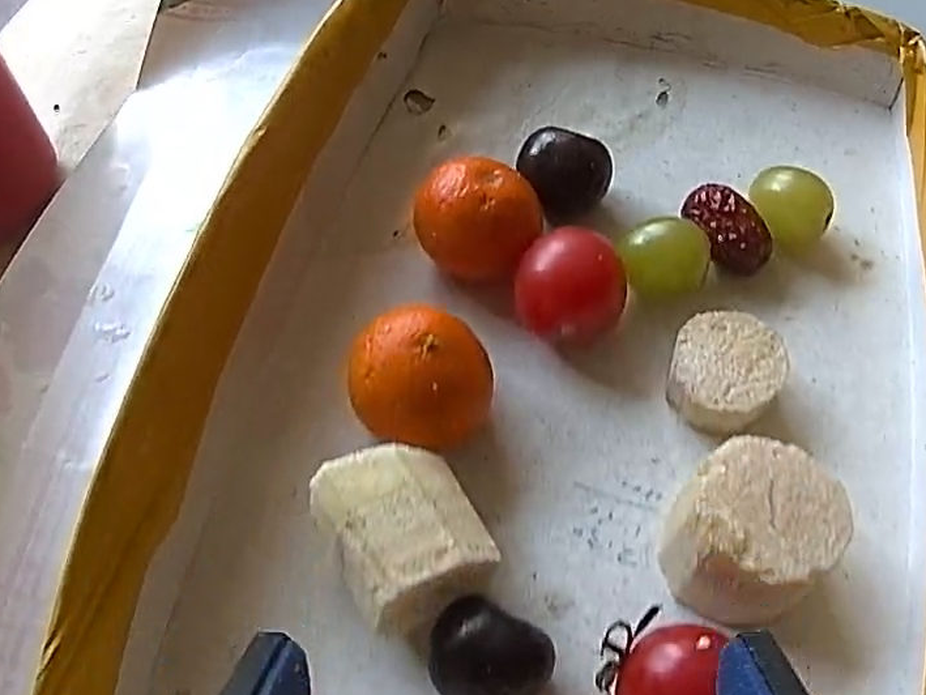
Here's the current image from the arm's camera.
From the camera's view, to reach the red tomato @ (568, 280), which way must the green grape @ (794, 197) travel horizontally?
left
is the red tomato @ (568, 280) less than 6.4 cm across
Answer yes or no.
yes
